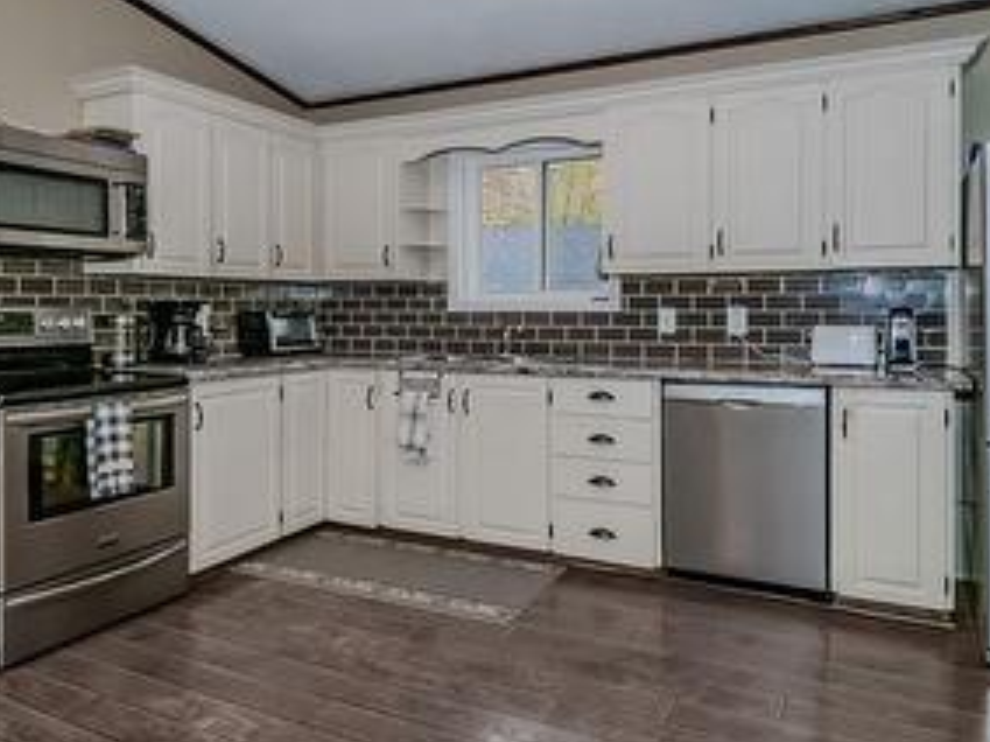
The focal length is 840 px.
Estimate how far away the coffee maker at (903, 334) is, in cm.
359.4
